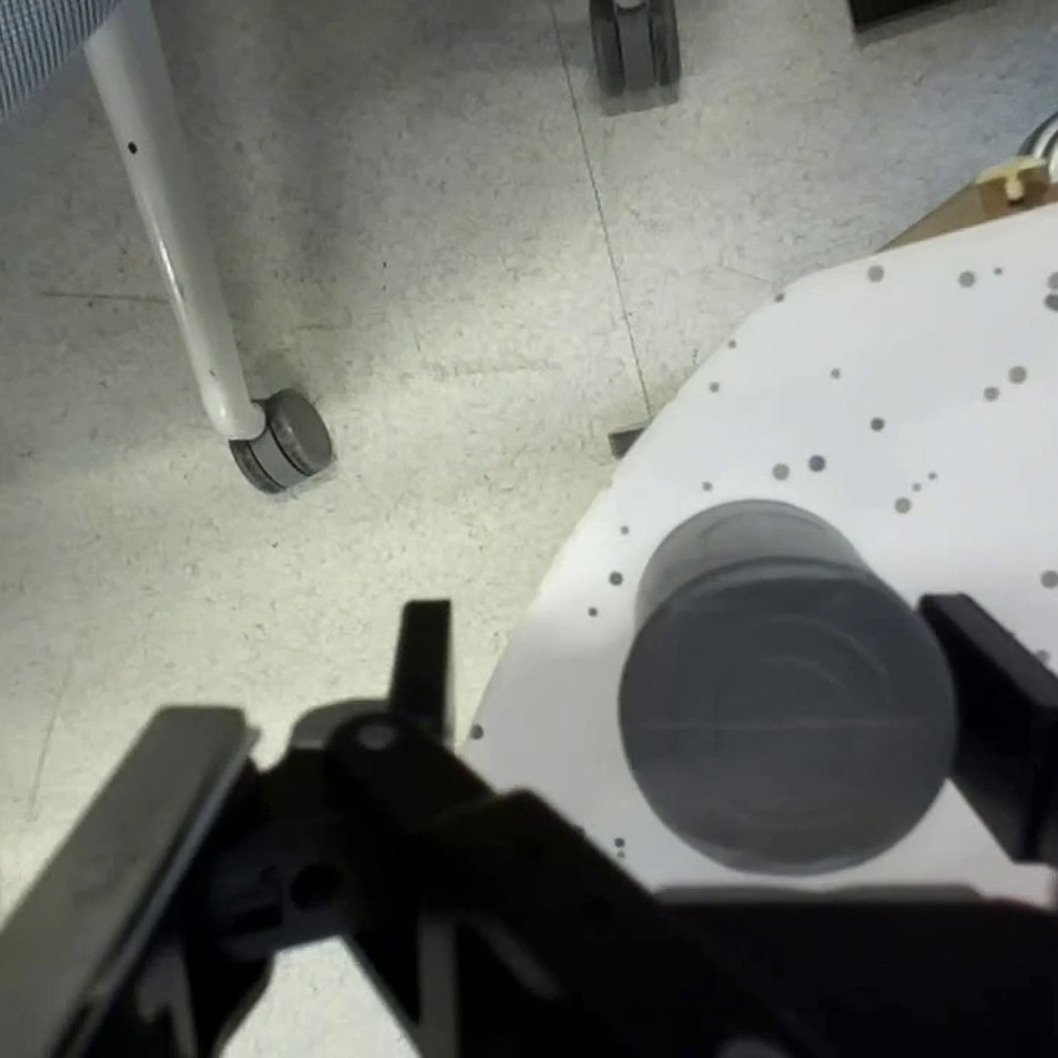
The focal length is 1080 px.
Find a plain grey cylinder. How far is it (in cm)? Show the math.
Pixel: (783, 692)
Opposite edges: (653, 809), (890, 589)
Apparent size = √((890 − 653)² + (809 − 589)²) = 323 px
Actual size ≈ 4.1 cm
Distance from the camera = focal length × actual size ÷ apparent size = 1080 × 4.1 ÷ 323 = 13.7 cm
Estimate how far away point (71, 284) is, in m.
0.84
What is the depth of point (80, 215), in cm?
82.7
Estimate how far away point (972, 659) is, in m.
0.14
